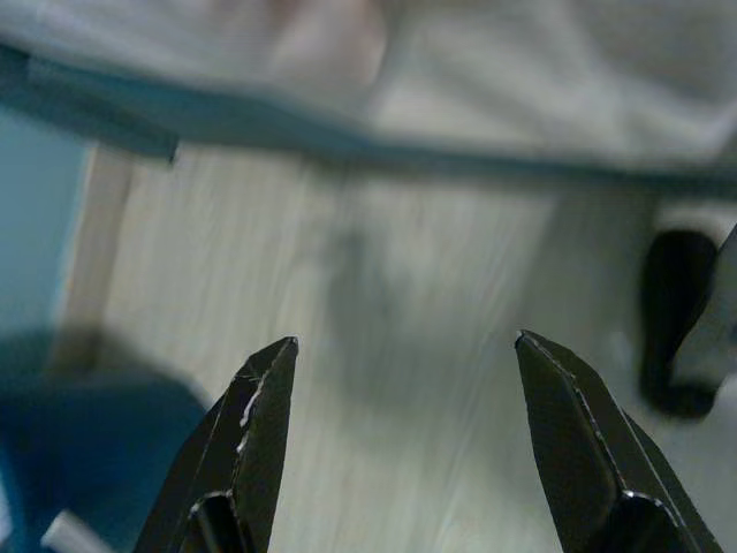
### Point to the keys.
This photo doesn't show any keys.

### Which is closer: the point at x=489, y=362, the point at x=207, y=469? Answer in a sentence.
That's the point at x=207, y=469.

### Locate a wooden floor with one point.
x=380, y=347

